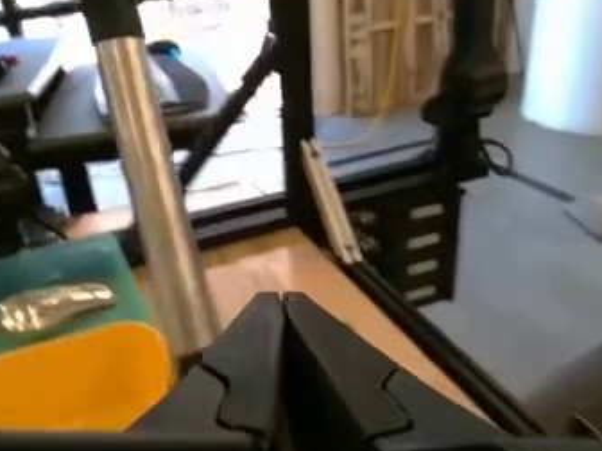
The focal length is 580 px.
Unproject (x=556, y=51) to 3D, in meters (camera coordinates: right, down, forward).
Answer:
(1.303, -0.906, 3.178)

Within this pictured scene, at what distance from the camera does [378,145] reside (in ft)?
10.594

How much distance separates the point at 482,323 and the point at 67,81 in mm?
1429

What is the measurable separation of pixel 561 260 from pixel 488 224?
33.5cm

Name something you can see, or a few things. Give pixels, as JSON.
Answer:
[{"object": "steel shaft", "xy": [180, 310]}]

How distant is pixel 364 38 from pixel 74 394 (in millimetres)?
3326

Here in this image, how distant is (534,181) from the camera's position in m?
2.797

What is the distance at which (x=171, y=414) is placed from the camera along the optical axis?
0.201 feet

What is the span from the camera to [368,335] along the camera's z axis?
55.9 centimetres

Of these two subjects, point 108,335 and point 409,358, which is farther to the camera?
point 409,358

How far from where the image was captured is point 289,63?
64.3cm

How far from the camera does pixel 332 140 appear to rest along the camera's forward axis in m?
3.313

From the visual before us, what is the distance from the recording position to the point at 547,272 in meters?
2.154

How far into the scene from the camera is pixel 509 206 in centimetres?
259.5

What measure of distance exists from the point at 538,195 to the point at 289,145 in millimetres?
2252

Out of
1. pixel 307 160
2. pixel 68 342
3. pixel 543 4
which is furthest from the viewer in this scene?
pixel 543 4

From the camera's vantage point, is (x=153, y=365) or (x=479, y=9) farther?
(x=479, y=9)

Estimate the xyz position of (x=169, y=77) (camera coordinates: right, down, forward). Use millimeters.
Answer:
(-259, -289, 1105)
